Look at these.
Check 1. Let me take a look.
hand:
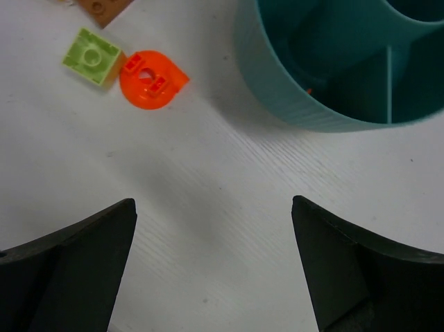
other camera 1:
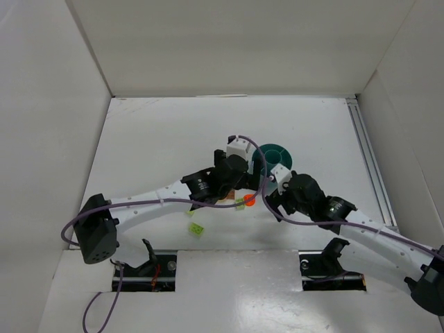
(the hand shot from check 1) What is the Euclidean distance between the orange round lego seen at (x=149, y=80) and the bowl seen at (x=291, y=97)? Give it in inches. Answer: 4.7
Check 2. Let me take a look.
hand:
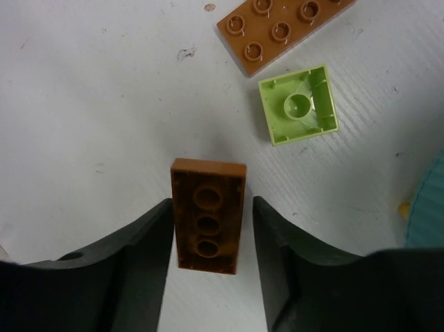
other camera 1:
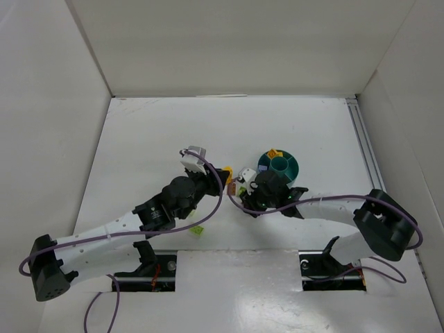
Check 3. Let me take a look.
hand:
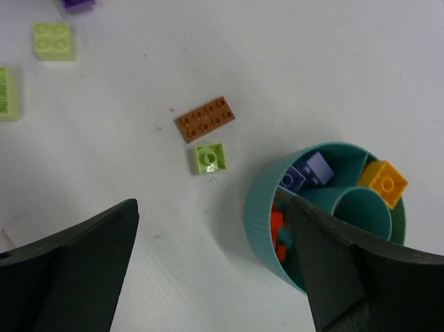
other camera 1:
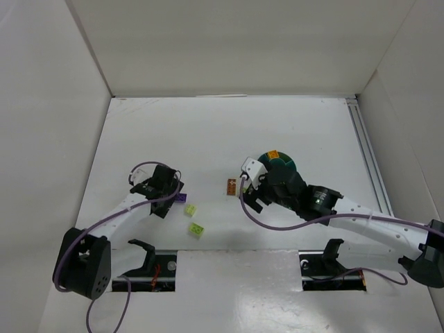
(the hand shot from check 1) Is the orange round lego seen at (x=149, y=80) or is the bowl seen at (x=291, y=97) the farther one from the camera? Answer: orange round lego
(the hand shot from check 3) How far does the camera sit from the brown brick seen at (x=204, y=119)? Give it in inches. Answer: 12.4
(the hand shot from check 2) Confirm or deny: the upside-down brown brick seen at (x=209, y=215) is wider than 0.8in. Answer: Yes.
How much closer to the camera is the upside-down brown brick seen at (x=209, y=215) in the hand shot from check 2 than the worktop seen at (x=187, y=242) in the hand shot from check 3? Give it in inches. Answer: 7.1
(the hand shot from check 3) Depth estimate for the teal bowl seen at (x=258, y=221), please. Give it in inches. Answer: 10.2
